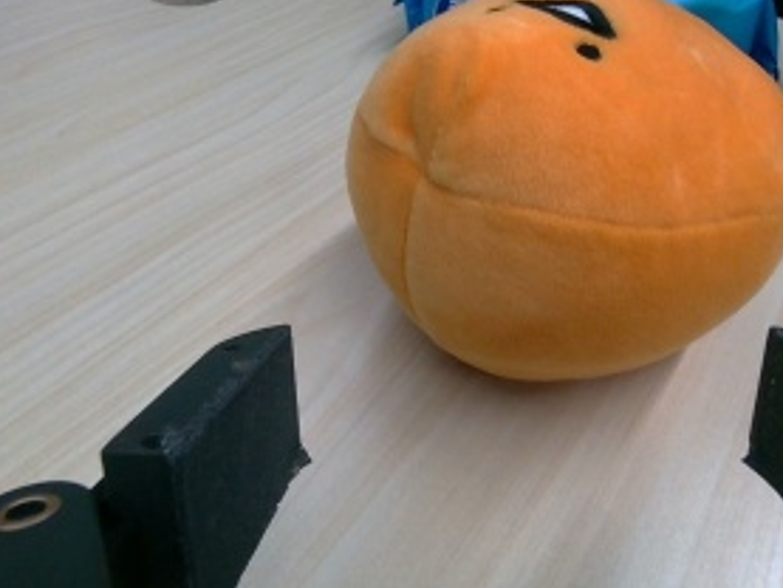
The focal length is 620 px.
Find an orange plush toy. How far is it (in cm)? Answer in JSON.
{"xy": [586, 156], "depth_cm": 13.2}
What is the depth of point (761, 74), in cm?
16.2
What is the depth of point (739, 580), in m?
0.163
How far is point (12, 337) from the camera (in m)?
0.203
